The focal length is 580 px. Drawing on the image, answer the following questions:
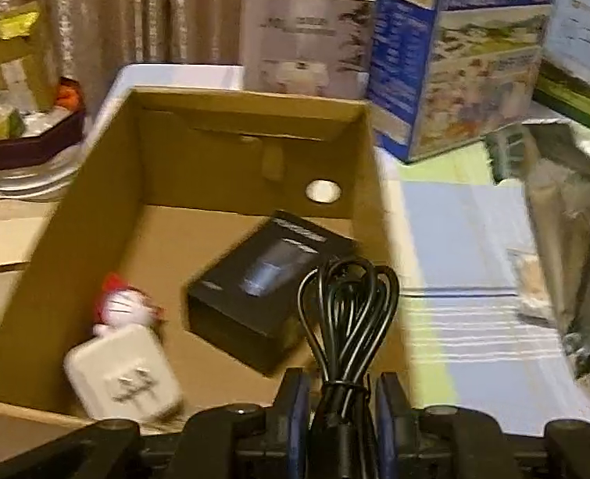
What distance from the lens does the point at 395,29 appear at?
0.591 m

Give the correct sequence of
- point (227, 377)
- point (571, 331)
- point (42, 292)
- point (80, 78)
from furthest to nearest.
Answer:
point (80, 78) → point (227, 377) → point (42, 292) → point (571, 331)

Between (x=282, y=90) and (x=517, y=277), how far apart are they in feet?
1.064

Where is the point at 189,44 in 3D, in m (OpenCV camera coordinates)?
(-0.311, -0.560, 1.605)

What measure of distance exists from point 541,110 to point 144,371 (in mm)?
698

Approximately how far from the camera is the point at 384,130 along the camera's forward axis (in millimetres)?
665

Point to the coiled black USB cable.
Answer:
(346, 342)

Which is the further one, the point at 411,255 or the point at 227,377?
the point at 411,255

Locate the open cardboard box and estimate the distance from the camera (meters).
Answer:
[237,131], 0.506 meters

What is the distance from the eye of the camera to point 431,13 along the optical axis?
542 mm

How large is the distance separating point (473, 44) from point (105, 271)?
1.462 feet

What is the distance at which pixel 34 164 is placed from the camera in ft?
3.683

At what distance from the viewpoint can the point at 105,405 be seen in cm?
34.3

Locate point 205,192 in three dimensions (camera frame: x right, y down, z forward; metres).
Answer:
(-0.086, -0.045, 0.550)

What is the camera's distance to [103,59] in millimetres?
1693

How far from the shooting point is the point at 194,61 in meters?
1.634

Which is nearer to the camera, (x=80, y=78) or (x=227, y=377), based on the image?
(x=227, y=377)

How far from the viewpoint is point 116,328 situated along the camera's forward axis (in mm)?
383

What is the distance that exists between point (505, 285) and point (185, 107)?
33.0 centimetres
